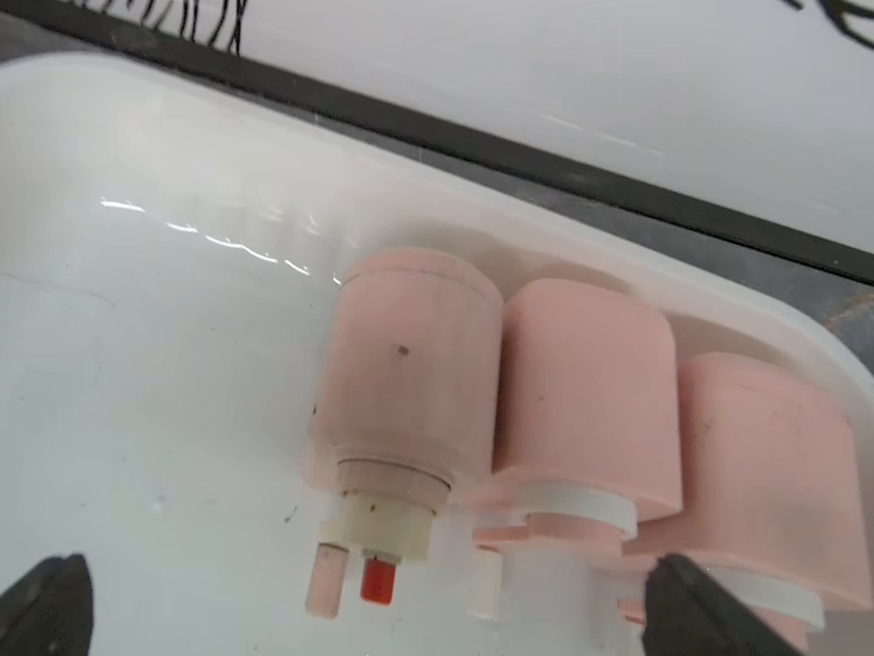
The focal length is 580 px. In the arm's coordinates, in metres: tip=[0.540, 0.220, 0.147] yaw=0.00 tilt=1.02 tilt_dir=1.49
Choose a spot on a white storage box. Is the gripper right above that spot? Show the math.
White storage box: at (3, 412)
Spot straight below the gripper: (323, 609)
Offset right in the picture ≈ -0.124 m
Offset up in the picture ≈ 0.059 m
Picture right, in the arm's axes = (cos(yaw), sin(yaw)) = (cos(0.00), sin(0.00)) = (1.000, 0.000)
Picture up, in the arm's axes = (-sin(yaw), cos(yaw)) = (0.000, 1.000)
Move = offset right × picture right + offset up × picture up = -0.124 × (1.000, 0.000) + 0.059 × (0.000, 1.000) = (-0.124, 0.059) m
Goal = tip + move = (0.540, 0.220) + (-0.124, 0.059) = (0.416, 0.279) m
Length of the move = √((-0.124)² + 0.059²) = 0.137 m
Lined up (within 0.02 m)? 0.137 ≥ 0.02, so no
